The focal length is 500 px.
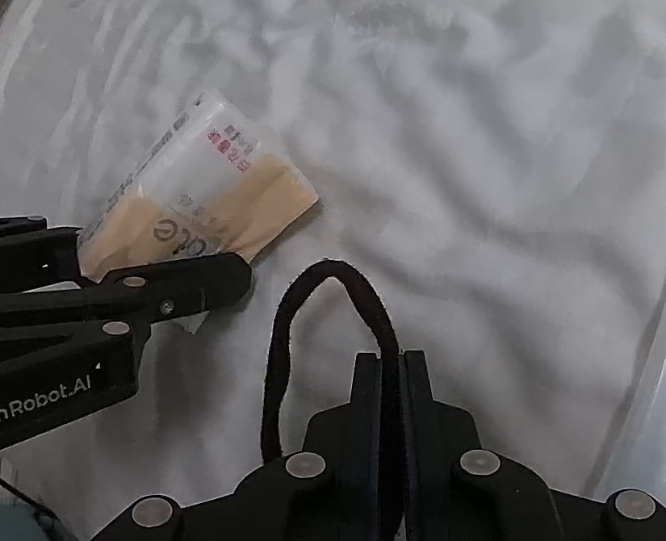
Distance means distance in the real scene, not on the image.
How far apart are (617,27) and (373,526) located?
0.538 ft

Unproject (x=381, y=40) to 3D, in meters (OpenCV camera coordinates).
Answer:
(0.018, -0.091, 0.186)

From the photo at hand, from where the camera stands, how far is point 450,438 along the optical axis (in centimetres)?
8.9

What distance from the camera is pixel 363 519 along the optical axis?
0.235ft

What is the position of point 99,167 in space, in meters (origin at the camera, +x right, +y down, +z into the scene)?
(-0.135, -0.056, 0.264)

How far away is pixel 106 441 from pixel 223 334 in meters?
0.08

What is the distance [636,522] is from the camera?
5.8 cm

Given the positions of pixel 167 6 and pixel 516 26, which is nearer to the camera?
pixel 516 26

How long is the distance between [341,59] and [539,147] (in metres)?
0.09

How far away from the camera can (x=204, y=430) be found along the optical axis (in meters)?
0.18

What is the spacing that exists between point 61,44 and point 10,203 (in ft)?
0.50

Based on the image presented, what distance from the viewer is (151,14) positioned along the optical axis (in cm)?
29.1

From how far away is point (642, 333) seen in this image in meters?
0.11

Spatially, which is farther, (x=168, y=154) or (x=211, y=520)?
(x=168, y=154)

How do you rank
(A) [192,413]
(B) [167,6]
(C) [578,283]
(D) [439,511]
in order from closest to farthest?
(D) [439,511]
(C) [578,283]
(A) [192,413]
(B) [167,6]

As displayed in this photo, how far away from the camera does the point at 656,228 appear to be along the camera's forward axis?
0.386 ft

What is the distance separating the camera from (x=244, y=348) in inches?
7.01

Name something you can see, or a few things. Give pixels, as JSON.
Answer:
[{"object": "black hair band", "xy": [326, 325]}]
